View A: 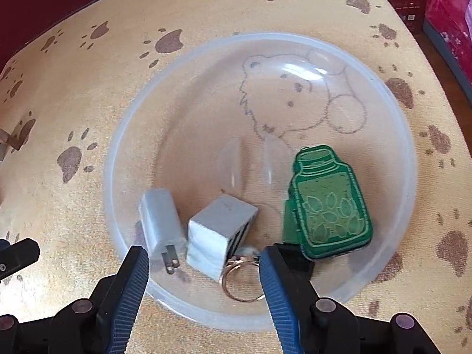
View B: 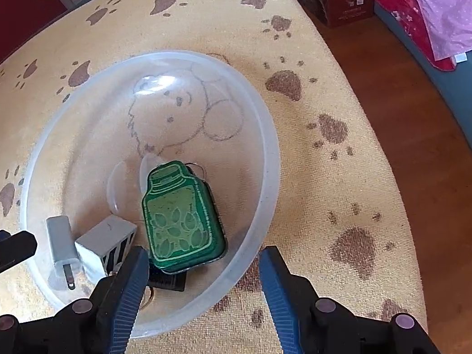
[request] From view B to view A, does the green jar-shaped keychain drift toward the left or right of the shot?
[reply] right
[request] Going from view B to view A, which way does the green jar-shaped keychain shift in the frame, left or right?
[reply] right
